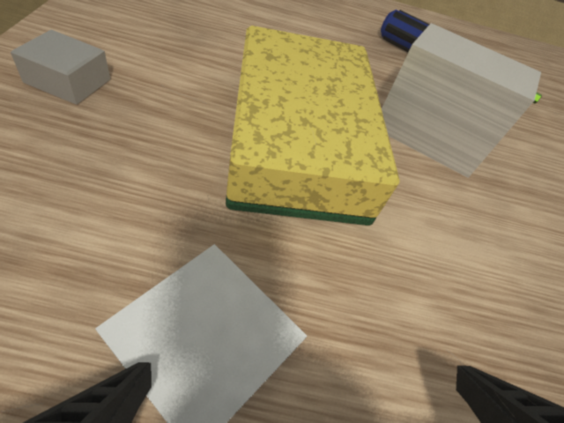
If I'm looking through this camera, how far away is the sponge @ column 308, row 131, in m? ~0.168 m.
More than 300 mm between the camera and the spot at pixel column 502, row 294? No.
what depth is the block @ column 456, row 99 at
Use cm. ~19.7 cm.
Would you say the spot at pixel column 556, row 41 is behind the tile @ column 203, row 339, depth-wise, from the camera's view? Yes.
